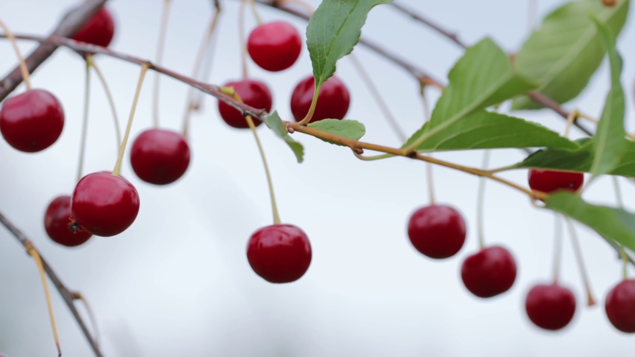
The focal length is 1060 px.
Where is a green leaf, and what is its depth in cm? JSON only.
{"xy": [494, 135], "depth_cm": 25.7}
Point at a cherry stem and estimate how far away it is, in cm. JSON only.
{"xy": [261, 149], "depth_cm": 30.6}
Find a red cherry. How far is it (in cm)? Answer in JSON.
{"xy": [104, 204], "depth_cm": 28.1}
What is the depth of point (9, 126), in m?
0.326
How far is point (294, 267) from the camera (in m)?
0.317
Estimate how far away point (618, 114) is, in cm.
24.1
